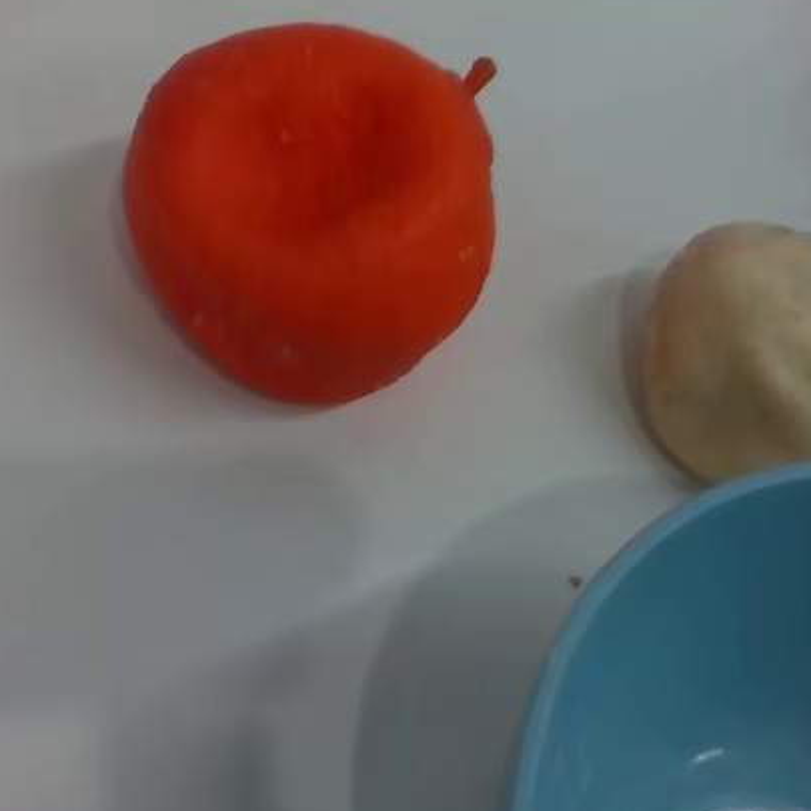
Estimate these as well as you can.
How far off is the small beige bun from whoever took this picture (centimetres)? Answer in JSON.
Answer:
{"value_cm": 26.7}
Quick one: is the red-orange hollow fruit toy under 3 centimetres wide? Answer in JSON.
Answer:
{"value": false}
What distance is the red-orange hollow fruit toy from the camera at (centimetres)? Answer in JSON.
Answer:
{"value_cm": 24.8}
